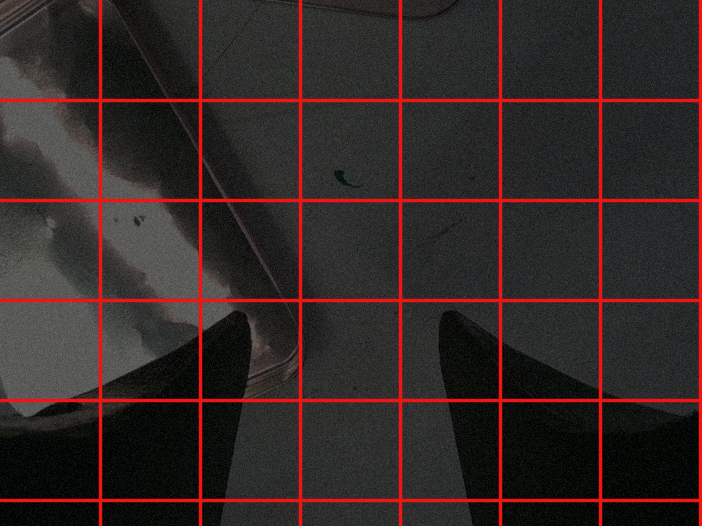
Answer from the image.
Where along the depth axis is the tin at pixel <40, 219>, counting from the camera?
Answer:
20.7 cm
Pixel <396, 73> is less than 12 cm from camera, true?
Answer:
Nope
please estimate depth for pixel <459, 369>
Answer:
12.2 cm
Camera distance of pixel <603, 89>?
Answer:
17.9 cm
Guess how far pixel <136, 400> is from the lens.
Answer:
7.8 cm
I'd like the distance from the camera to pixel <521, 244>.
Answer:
19.9 cm
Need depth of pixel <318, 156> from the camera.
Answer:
19.3 cm
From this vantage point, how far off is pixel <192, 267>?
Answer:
21.0 cm
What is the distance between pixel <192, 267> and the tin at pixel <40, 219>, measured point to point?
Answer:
7.1 cm
